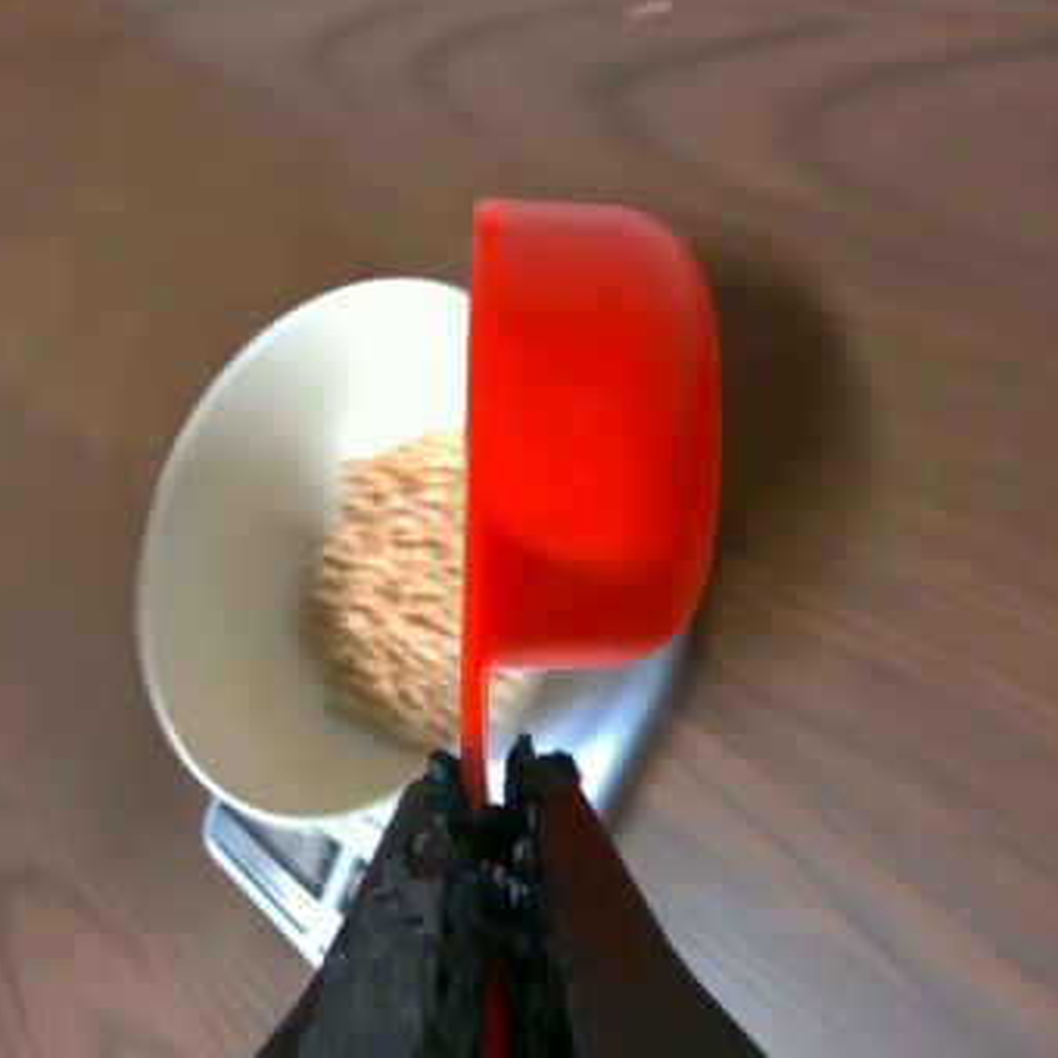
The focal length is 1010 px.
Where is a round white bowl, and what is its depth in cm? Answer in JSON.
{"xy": [343, 384], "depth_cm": 36.1}
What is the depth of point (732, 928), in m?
0.308
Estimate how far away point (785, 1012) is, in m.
0.293
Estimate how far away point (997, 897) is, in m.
0.272
